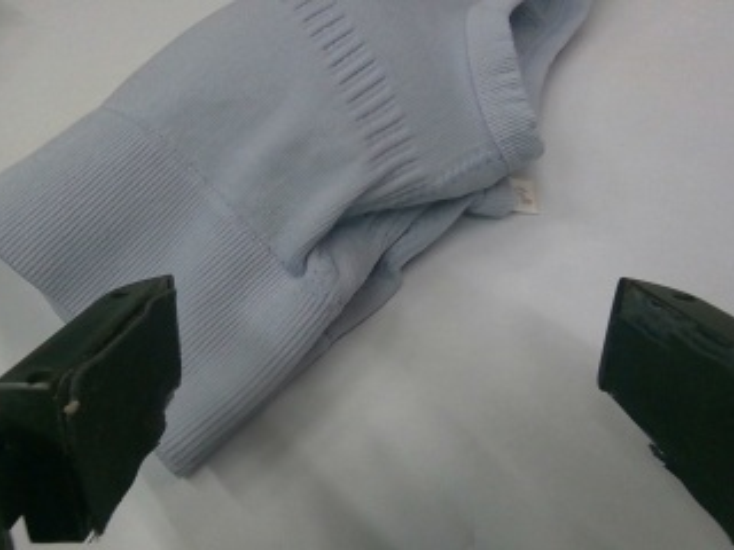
(1) Does the camera see the spot at [308, 466] at a greater distance than the spot at [420, 207]? Return a boolean.
Solution: False
(2) which is deeper the spot at [569, 131] or the spot at [400, 101]
Solution: The spot at [569, 131]
(3) Can you tell how far the spot at [579, 124] is from the camera? Roughly is fine.
Solution: Roughly 0.21 m
